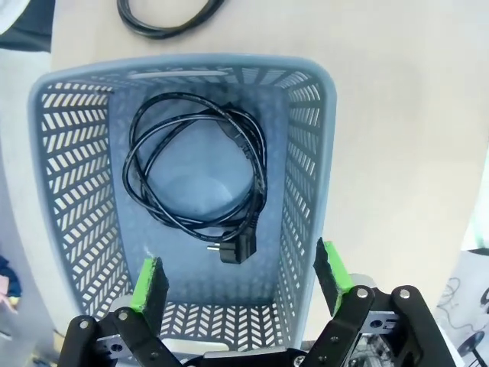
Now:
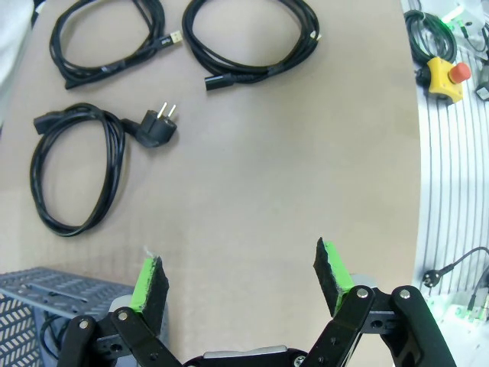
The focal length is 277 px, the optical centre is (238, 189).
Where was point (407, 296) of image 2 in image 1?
on the gripper
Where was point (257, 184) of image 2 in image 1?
out of view
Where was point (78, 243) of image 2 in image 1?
[178, 45]
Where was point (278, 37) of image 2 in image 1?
out of view
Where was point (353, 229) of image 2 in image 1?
[445, 47]
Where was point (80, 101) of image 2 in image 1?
out of view
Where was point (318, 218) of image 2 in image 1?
[419, 29]
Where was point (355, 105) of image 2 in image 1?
out of view
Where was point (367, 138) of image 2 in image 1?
out of view
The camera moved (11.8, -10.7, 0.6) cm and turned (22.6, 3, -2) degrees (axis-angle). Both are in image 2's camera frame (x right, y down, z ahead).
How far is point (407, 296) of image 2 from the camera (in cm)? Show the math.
Match in image 1: it moves with the camera, so can't triangulate
Depth by eye ≈ 8.8 cm
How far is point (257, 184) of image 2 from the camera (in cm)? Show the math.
Match in image 1: out of view, so can't triangulate
Depth by eye ≈ 30.4 cm
